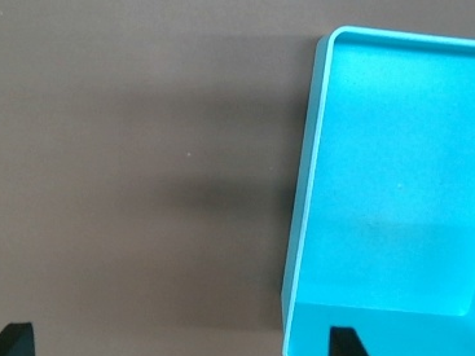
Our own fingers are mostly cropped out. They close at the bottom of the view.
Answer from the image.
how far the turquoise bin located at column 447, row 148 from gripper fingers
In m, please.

0.448

